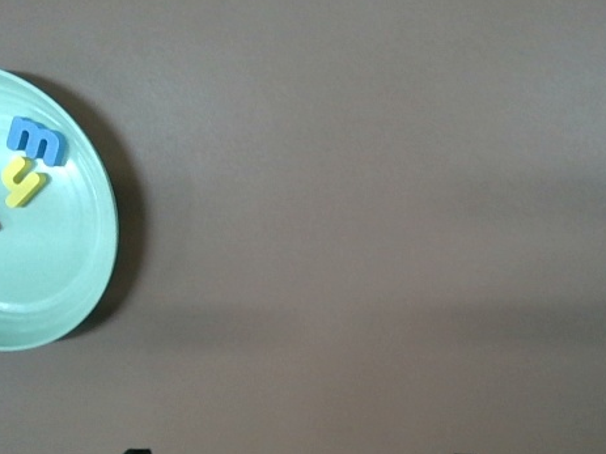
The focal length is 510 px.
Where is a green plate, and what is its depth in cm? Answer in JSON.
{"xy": [15, 287], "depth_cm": 38.2}
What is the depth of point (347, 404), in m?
0.390
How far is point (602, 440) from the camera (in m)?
0.382
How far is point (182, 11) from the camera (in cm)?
32.9
